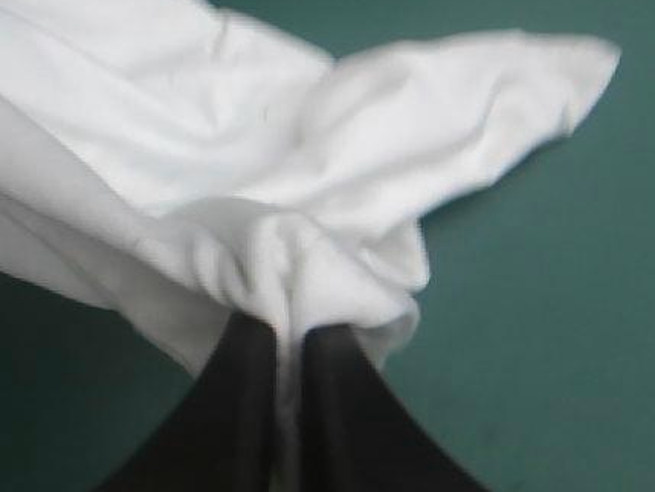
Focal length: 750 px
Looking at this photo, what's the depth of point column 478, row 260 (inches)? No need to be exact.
15
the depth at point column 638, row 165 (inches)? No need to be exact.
16
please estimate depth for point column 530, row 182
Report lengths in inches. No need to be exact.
16
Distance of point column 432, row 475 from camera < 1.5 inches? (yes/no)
No
